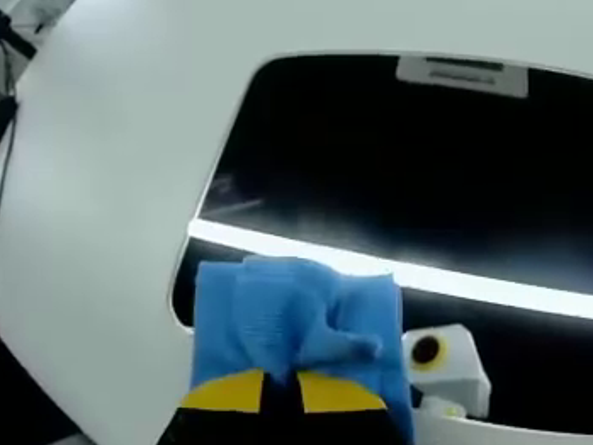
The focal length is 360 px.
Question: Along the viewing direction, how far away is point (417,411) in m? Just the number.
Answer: 0.111

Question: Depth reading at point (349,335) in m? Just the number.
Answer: 0.100

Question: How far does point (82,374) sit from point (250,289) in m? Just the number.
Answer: 0.147

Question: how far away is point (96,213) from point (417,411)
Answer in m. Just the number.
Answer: 0.221

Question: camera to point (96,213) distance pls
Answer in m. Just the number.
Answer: 0.216

